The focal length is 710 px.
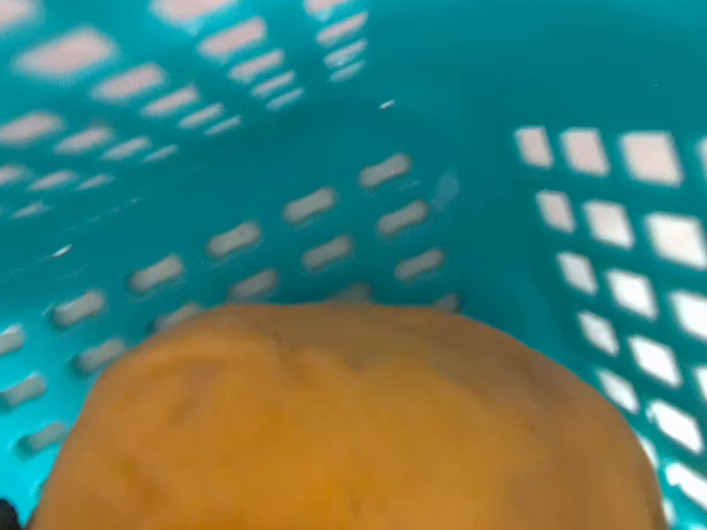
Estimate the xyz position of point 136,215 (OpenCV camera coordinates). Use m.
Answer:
(-0.039, -0.009, 0.128)

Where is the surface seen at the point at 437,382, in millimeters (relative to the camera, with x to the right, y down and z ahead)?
(11, 14, 96)

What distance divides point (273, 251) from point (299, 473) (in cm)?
4.8

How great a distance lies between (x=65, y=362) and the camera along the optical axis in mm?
136

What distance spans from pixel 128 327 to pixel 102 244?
0.051ft

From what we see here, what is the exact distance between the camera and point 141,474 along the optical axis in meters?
0.095

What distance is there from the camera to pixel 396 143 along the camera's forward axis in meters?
0.127

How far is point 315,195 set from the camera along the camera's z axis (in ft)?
0.423

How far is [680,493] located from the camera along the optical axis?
5.04 inches

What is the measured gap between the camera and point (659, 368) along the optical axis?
0.373 feet

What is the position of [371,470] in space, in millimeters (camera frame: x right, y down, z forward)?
(2, 23, 92)

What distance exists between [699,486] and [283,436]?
0.072 meters

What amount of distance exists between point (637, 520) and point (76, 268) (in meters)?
0.098

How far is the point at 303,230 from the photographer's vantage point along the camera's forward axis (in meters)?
0.131

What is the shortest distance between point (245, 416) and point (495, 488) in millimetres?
32

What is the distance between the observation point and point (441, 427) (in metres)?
0.093

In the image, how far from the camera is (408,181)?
12.9 centimetres
